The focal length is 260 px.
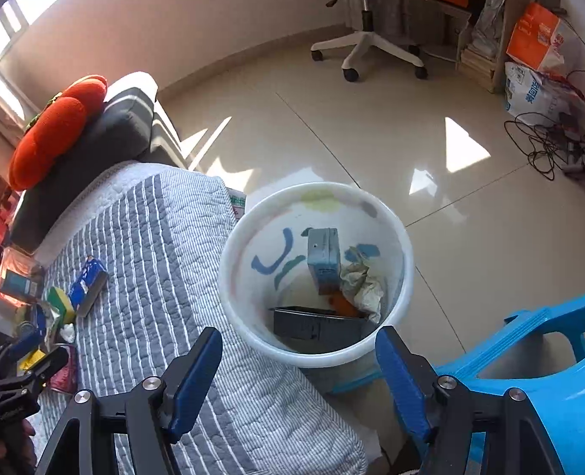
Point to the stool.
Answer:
(574,389)

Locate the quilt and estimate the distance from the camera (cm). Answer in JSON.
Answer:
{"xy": [161, 270], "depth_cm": 32.3}

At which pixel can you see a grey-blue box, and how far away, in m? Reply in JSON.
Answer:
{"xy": [323, 265], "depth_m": 0.306}

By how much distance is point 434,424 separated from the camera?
51 mm

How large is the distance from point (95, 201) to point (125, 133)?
167 mm

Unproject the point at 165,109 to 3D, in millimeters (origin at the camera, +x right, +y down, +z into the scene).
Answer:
(-711, -736, 1225)

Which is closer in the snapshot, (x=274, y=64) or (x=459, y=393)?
(x=459, y=393)

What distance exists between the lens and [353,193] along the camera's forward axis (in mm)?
270

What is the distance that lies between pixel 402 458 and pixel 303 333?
0.361 m

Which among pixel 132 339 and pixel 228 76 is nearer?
pixel 132 339

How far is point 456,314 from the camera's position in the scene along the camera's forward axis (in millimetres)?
451

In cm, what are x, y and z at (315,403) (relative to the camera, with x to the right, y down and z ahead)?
(2.5, 18.0, 24.5)

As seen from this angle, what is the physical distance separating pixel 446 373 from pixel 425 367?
0.332 meters

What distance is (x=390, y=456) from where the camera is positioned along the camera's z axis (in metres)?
0.342

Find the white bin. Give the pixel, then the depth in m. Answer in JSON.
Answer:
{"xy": [234, 304], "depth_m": 0.237}

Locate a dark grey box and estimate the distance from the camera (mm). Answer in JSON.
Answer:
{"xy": [317, 325], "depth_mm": 282}

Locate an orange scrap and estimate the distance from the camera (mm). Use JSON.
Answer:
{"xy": [342, 304], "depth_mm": 352}

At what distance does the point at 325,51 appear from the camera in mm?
1157

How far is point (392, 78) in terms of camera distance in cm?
91.3

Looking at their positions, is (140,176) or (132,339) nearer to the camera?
(132,339)

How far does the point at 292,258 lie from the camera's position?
14.84 inches

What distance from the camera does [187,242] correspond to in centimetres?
33.1

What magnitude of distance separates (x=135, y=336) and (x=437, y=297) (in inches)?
21.69
